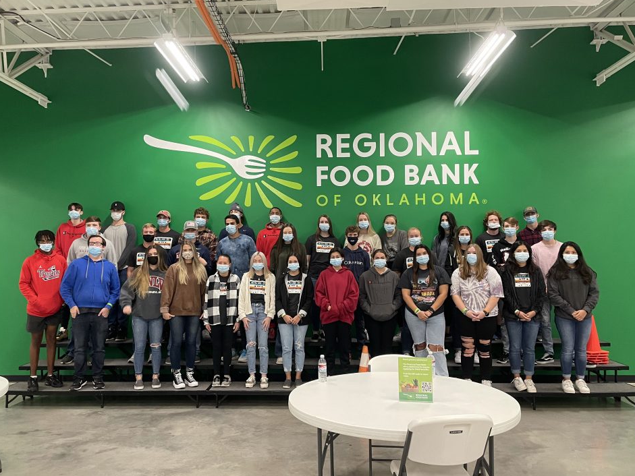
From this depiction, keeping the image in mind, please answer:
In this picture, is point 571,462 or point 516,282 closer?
point 571,462

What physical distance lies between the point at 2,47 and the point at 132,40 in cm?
164

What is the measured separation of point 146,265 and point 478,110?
5056 mm

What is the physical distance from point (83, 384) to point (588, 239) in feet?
22.9

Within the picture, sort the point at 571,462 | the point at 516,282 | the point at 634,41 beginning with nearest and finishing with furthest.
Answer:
1. the point at 571,462
2. the point at 516,282
3. the point at 634,41

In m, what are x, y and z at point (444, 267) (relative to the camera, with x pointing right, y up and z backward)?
(1.68, -0.39, -6.09)

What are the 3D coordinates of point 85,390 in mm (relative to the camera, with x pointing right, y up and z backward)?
(-2739, -1795, -5335)

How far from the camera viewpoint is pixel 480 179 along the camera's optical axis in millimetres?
6638

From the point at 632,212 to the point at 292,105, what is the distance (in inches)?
200

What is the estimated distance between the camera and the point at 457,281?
17.4ft

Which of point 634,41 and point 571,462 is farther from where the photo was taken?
point 634,41

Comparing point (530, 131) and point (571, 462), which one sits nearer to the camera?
point (571, 462)

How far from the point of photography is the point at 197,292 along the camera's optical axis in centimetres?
539

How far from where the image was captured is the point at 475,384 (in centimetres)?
315

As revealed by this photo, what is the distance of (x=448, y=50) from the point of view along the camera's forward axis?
673 centimetres

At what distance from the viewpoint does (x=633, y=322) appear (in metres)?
6.39

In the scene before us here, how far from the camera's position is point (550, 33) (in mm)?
6551

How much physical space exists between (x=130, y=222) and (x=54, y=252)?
121cm

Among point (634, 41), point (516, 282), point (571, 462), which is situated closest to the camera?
point (571, 462)

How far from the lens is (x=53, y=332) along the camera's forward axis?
5.54 m

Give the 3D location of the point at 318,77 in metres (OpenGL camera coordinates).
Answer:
(0.01, 2.38, -6.79)

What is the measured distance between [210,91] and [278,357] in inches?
157

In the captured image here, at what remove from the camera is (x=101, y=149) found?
679cm
